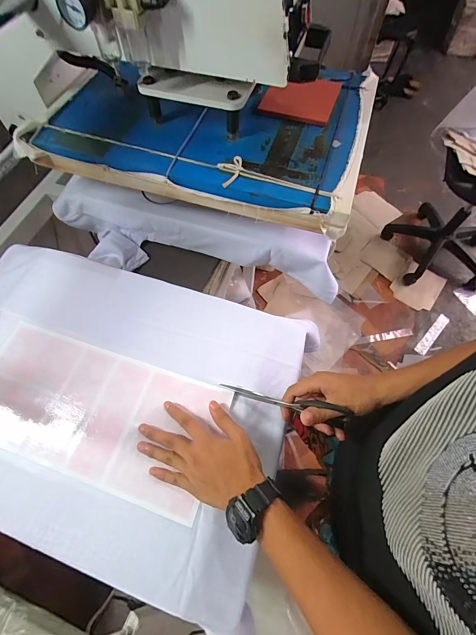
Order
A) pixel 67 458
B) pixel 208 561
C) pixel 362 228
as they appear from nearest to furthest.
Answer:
pixel 208 561, pixel 67 458, pixel 362 228

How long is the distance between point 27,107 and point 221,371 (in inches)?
27.36

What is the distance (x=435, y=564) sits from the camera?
23.7cm

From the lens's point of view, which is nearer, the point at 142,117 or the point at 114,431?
the point at 114,431

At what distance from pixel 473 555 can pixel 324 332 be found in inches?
48.13

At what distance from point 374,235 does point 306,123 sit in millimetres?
1349

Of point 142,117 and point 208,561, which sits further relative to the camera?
point 142,117

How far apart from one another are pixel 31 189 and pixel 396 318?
1.558 meters

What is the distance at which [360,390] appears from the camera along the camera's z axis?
398 millimetres

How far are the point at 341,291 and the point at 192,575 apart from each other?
4.551ft

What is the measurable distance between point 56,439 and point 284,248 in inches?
19.30

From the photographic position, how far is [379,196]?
1.873 m

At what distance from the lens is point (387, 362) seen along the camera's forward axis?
1.382 meters

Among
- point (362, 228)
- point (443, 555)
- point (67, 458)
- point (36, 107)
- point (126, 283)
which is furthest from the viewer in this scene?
point (362, 228)

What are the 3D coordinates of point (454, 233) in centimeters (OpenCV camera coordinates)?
(112.1, -43.8, 158.8)

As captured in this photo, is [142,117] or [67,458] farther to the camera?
[142,117]

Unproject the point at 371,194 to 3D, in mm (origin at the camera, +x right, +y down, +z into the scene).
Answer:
(824, -761, 1863)

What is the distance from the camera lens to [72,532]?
370 mm

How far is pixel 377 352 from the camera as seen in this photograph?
1404mm

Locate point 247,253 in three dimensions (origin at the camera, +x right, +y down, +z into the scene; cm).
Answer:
(1.8, -13.2, 60.8)

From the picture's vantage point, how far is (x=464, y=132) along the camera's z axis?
49.96 inches

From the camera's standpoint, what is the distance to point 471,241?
1.687 meters

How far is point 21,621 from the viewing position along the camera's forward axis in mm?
434
